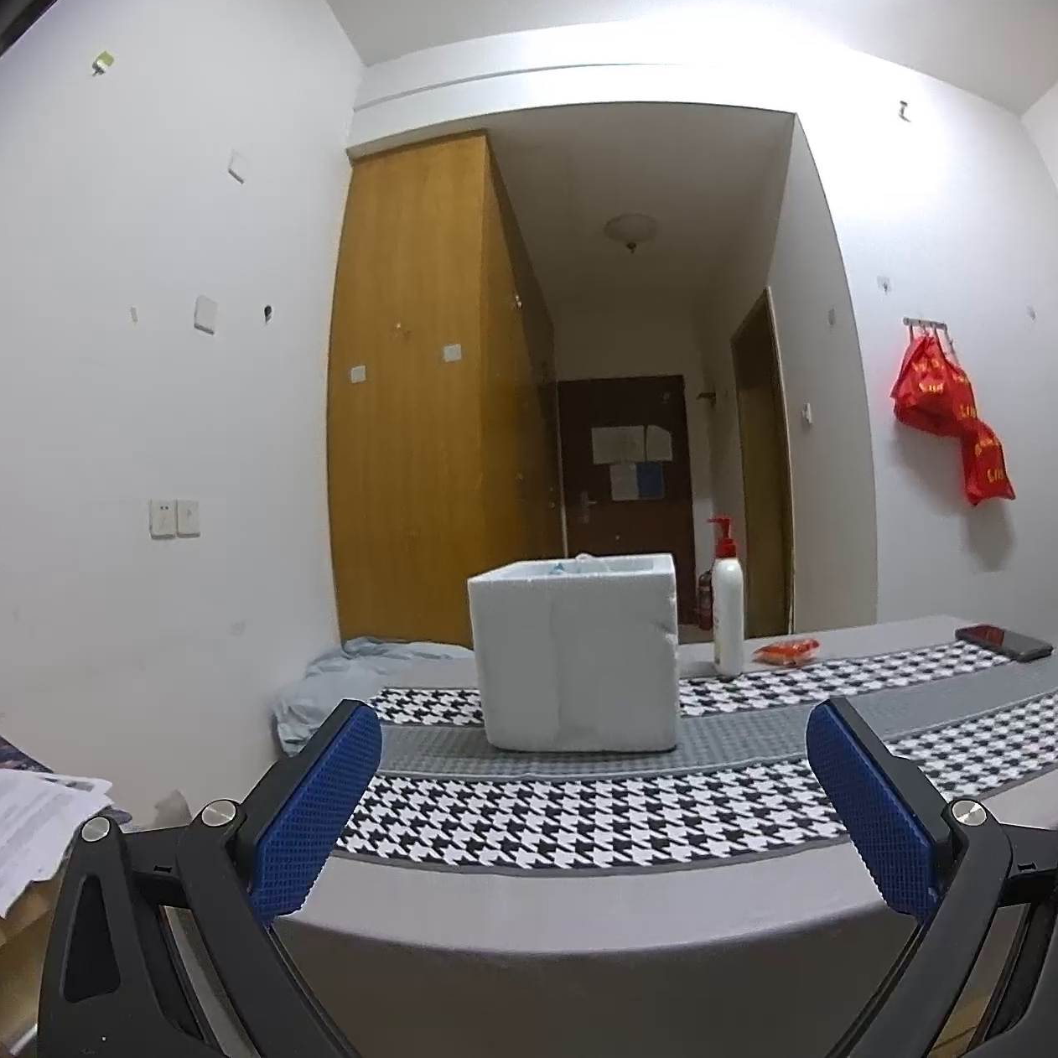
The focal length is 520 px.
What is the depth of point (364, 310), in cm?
158.4
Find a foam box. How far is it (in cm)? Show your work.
Position in the image: (572, 640)
Endpoints: (476, 659), (676, 651)
Size in pixels = √((676 - 476)² + (659 - 651)²) = 200 px
True size ≈ 17.2 cm
Depth = focal length · true size / size in pixels = 520 · 17.2 / 200 = 44.7 cm
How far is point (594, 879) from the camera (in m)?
0.256
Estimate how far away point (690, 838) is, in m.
0.290
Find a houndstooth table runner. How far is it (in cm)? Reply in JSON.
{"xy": [819, 681], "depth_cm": 55.6}
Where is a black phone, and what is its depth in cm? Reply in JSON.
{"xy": [1009, 643], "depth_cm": 51.9}
